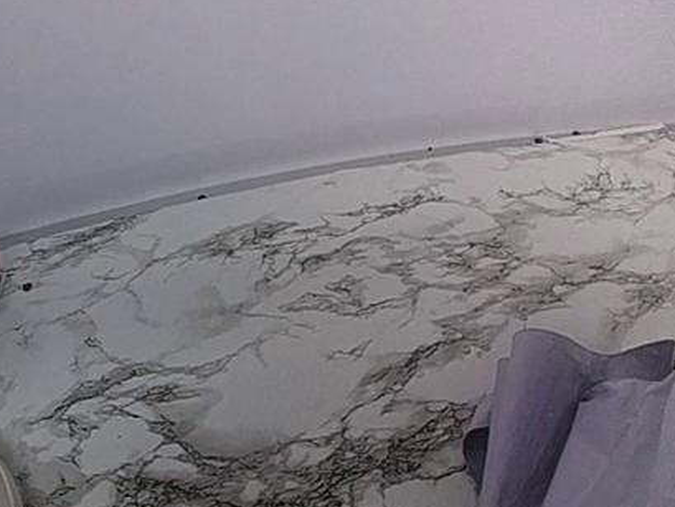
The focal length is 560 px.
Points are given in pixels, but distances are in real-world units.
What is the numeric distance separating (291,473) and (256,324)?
12.3 cm

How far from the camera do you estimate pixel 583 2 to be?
0.543 m

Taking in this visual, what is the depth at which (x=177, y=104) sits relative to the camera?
0.495m

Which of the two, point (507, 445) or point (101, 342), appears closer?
point (507, 445)

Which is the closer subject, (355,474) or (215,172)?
(355,474)

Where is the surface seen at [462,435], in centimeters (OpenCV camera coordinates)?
(8.3, 11.5, 34.1)

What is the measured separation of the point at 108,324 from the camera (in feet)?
1.332

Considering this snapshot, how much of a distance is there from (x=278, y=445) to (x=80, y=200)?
13.45 inches

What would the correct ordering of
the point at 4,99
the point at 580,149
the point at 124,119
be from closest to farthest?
the point at 4,99 < the point at 124,119 < the point at 580,149

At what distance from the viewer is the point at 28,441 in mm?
326

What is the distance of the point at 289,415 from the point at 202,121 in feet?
0.988

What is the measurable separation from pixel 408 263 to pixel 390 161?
15.3 centimetres

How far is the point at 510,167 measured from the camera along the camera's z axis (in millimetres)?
567

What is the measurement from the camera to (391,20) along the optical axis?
0.504 meters

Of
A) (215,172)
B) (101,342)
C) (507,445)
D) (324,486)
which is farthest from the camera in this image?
(215,172)

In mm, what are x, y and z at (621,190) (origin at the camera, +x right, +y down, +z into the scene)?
(304, -73, 547)

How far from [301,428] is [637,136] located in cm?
56.8

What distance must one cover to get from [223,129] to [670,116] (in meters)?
0.609

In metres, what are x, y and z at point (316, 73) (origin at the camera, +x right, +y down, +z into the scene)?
(-0.018, -0.173, 0.519)

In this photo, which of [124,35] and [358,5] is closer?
[124,35]

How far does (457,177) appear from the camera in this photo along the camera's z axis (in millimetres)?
548

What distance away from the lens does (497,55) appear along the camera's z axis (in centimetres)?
56.1

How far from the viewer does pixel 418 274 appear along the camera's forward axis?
0.447 meters
